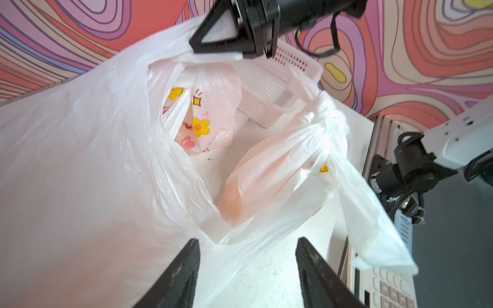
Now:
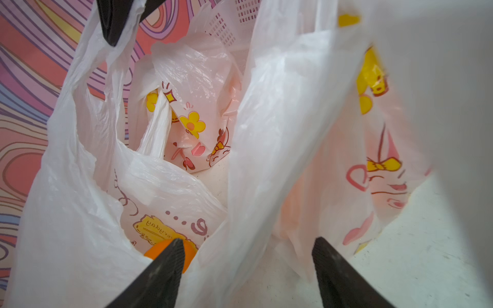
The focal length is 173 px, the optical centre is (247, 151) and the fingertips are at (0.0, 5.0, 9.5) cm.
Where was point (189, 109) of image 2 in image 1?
[205, 116]
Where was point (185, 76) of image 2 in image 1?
[215, 94]
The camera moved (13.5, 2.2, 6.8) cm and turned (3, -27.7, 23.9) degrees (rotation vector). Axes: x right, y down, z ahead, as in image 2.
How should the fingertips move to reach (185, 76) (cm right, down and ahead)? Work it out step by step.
In image 1: (215, 94)
Lens distortion: small
Corrected for the turn = (215, 94) rotated by (-3, 27.7, -23.9) degrees = (279, 104)
Disparity in x = 279 - 185 = 94 px
Pixels from centre = 279 - 247 = 32 px
Depth = (focal length * move right - pixels from centre * move ahead) / disparity = (173 * 13.5 - 32 * 6.8) / 94 = (2335.5 - 217.6) / 94 = 2117.9 / 94 = 22.5 cm
Right of the camera: about -8.2 cm
Down from the camera: about -9.3 cm
From the fingertips = (right, down, depth) - fingertips = (-8.2, -9.3, 22.5) - (0.0, 5.0, 9.5) = (-8.2, -14.3, 13.0) cm
Would the fingertips close on that exact spot? no
